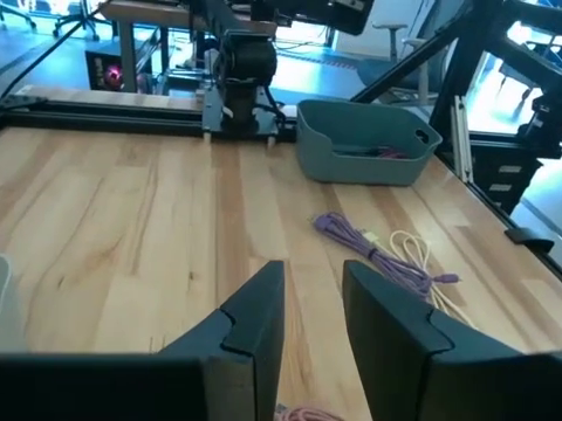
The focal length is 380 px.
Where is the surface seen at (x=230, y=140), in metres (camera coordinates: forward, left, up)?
(0.645, 0.086, 0.118)

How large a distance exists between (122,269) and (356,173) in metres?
0.34

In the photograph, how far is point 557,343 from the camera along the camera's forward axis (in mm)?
360

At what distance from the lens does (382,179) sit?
569mm

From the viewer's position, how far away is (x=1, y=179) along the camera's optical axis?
47.2cm

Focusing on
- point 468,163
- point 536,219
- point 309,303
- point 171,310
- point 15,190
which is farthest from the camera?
point 536,219

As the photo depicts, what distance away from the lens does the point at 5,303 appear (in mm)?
245

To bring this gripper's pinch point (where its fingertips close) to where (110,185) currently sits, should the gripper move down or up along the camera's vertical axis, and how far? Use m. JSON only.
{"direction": "up", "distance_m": 0.053}

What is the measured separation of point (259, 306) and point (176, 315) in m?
0.28

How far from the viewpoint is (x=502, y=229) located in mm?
519

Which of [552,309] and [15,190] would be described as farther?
[15,190]

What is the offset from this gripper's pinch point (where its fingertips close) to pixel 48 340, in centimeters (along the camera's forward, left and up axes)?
(18.9, 19.5, -8.4)

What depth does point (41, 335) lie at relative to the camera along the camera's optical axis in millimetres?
303

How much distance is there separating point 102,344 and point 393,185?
446 millimetres

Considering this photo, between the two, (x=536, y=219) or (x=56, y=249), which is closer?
(x=56, y=249)

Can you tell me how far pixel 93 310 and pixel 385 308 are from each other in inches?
12.63

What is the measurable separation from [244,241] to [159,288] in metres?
0.11

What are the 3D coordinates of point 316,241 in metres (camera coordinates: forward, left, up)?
(0.446, -0.042, -0.037)

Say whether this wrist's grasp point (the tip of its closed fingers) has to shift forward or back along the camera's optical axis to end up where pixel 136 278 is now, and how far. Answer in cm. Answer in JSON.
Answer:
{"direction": "forward", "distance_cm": 25.6}

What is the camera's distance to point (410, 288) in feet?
1.27

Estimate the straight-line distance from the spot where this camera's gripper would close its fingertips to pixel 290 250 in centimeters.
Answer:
32.0

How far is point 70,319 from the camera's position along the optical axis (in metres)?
0.32

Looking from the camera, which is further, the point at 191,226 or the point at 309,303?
the point at 191,226

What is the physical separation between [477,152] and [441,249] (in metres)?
0.35

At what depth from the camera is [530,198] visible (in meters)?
2.45

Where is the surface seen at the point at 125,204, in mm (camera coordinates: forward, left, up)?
(463, 190, 8)

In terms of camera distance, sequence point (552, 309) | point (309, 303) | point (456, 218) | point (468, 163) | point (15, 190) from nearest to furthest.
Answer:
point (309, 303) < point (552, 309) < point (15, 190) < point (456, 218) < point (468, 163)
